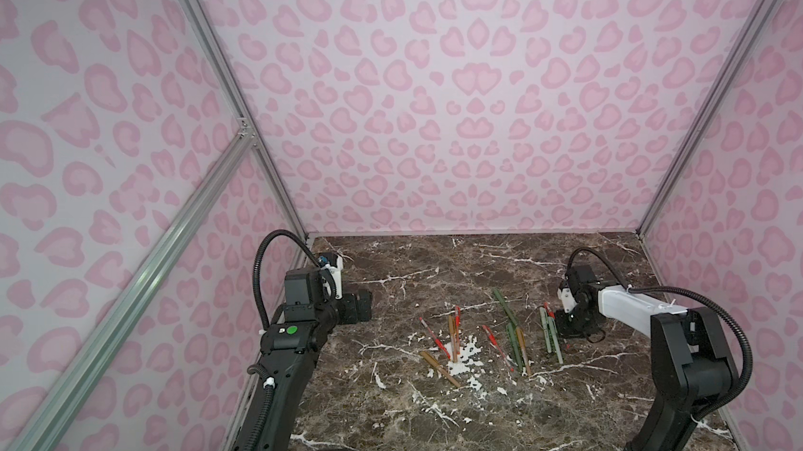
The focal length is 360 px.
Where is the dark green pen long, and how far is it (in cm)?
(495, 289), 107.0 cm
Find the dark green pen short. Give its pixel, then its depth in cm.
(511, 333), 97.4 cm
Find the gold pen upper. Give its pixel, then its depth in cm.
(452, 321), 100.4 cm
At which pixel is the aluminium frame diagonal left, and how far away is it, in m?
(209, 185), 0.787 m
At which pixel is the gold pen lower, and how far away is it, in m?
(431, 360), 0.932 m
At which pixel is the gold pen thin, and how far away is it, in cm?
(519, 330), 98.6 cm
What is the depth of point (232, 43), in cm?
82.0
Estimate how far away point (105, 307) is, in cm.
57.9
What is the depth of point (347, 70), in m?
0.875
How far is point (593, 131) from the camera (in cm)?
99.4
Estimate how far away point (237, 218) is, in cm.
93.6
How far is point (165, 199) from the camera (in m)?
0.698
